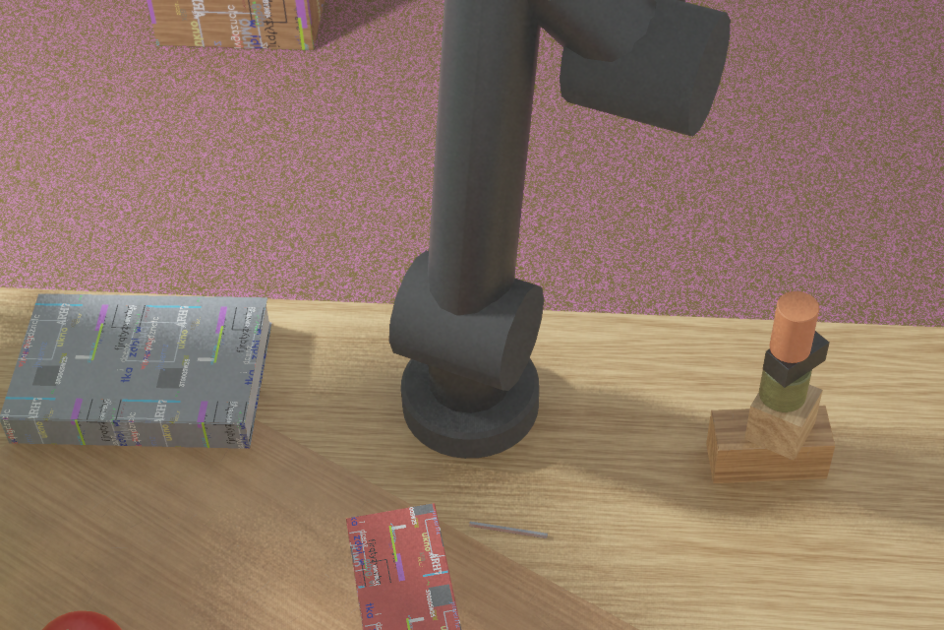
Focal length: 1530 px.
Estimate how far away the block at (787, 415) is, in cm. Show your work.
Actual size ≈ 5.4 cm
Edge pixels: (753, 401), (812, 426)
Apparent size = sqrt((812 - 753)^2 + (426 - 401)^2) = 64 px
Depth = focal length * actual size / apparent size = 1530 * 5.4 / 64 = 129.1 cm
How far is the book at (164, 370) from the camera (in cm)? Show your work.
Actual size ≈ 21.8 cm
Edge pixels: (15, 367), (263, 373)
Apparent size = sqrt((263 - 15)^2 + (373 - 367)^2) = 248 px
Depth = focal length * actual size / apparent size = 1530 * 21.8 / 248 = 134.5 cm
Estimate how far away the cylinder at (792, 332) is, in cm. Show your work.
Actual size ≈ 5.6 cm
Edge pixels: (787, 361), (801, 291)
Apparent size = sqrt((801 - 787)^2 + (361 - 291)^2) = 71 px
Depth = focal length * actual size / apparent size = 1530 * 5.6 / 71 = 120.7 cm
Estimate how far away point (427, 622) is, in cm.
97.7
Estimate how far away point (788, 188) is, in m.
2.627
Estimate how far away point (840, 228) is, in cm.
256.0
